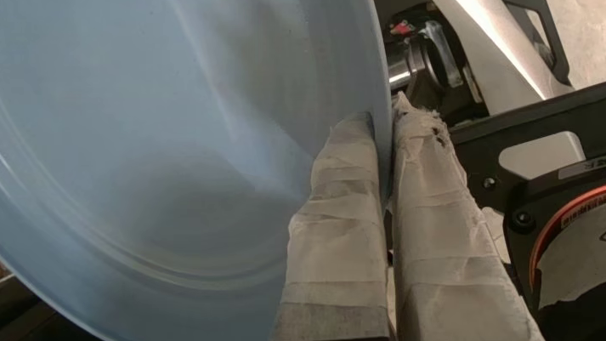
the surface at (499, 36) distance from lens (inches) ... 30.3
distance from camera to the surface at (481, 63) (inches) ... 31.4
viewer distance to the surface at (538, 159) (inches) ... 10.2
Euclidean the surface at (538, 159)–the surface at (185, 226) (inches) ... 6.7
